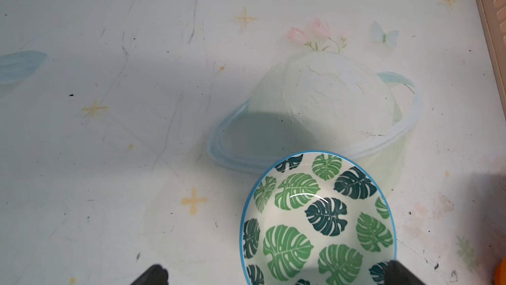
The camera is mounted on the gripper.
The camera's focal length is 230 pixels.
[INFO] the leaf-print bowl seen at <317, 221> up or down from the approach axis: down
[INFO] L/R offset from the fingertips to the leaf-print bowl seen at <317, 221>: right 4.0 cm
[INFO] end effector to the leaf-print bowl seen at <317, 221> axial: 10.0 cm
